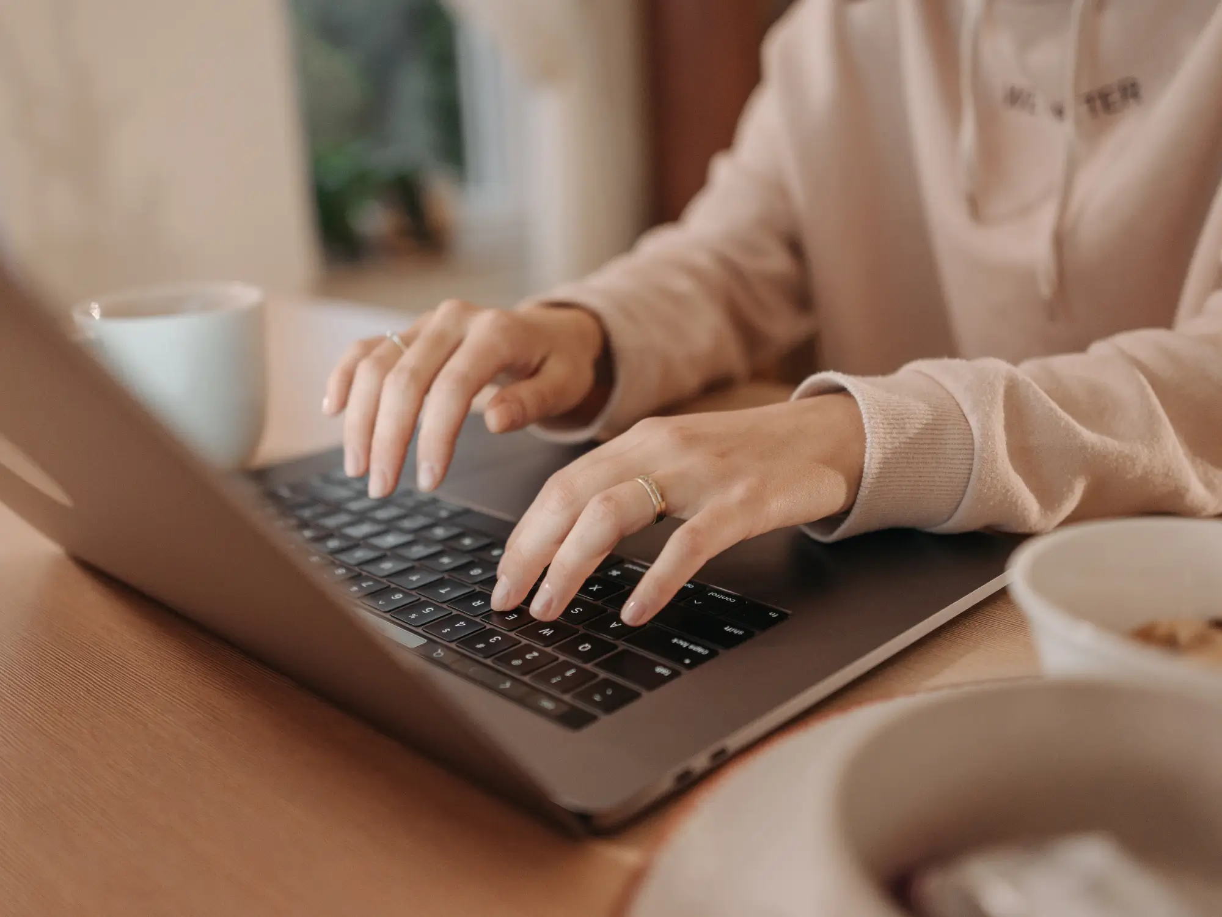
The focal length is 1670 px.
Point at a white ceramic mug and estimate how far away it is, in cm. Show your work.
Position in the image: (189, 360)
Opposite edges: (109, 294), (260, 427)
Apparent span = sqrt((260 - 109)^2 + (427 - 294)^2) = 201 px
Physical span: about 11.2 cm
Distance from the camera = focal length * physical span / apparent span = 1670 * 11.2 / 201 = 93.1 cm
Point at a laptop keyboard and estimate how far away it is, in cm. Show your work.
Position in the image: (504, 647)
Opposite edges: (277, 522), (699, 665)
Apparent span = sqrt((699 - 277)^2 + (665 - 522)^2) = 446 px
Physical span: about 19.1 cm
Distance from the camera = focal length * physical span / apparent span = 1670 * 19.1 / 446 = 71.5 cm
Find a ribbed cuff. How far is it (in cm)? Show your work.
Position in the image: (900, 452)
Opposite edges: (899, 370), (903, 527)
Apparent span = sqrt((903 - 899)^2 + (527 - 370)^2) = 157 px
Physical span: about 7.3 cm
Distance from the camera = focal length * physical span / apparent span = 1670 * 7.3 / 157 = 77.6 cm
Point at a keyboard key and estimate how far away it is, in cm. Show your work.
Position in the image: (702, 626)
Opposite edges: (656, 614), (749, 638)
Apparent span = sqrt((749 - 656)^2 + (638 - 614)^2) = 96 px
Physical span: about 4.0 cm
Distance from the camera = focal length * physical span / apparent span = 1670 * 4.0 / 96 = 69.6 cm
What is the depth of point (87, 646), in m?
0.738
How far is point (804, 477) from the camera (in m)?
0.766
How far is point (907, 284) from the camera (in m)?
1.301
